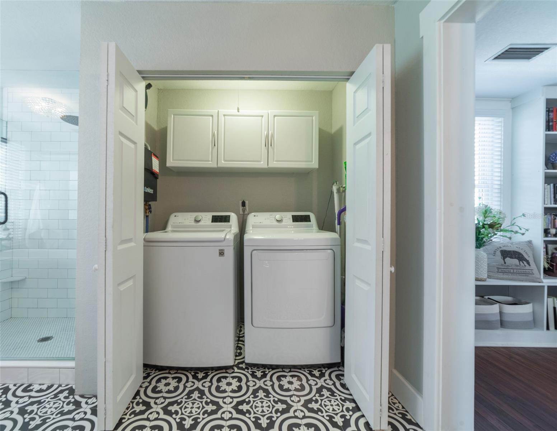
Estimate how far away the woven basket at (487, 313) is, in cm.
249.0
